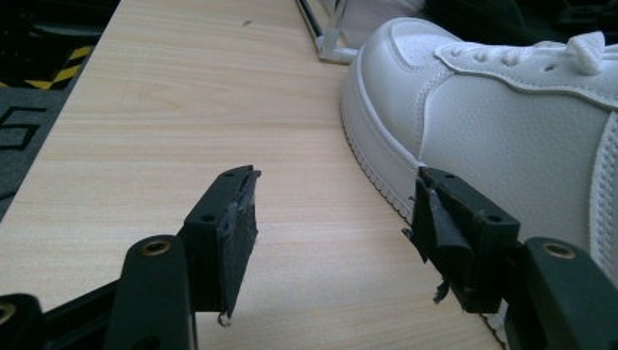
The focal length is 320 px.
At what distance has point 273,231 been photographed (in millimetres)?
142

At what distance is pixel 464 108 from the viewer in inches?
5.48

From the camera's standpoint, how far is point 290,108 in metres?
0.216

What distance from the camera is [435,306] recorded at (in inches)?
5.24

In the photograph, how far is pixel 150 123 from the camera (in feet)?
0.576

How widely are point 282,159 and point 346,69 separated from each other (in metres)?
0.141

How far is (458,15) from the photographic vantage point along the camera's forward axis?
0.385m

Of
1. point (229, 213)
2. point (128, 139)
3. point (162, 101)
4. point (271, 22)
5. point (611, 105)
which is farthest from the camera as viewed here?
point (271, 22)

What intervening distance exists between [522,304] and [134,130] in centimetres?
17.9

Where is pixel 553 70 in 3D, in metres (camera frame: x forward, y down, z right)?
(0.116, -0.038, 0.091)

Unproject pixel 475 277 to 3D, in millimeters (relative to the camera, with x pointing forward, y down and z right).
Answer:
(70, 23, 38)

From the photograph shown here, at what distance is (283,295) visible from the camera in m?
0.122

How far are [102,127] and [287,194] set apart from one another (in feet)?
0.342

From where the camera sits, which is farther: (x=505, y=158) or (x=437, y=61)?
(x=437, y=61)

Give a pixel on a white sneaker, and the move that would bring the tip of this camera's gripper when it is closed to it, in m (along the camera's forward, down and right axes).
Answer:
[510, 110], offset (0.010, -0.032, 0.069)

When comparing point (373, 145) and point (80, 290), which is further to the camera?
point (373, 145)

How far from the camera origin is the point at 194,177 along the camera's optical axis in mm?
155

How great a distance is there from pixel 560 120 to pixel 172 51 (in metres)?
0.240
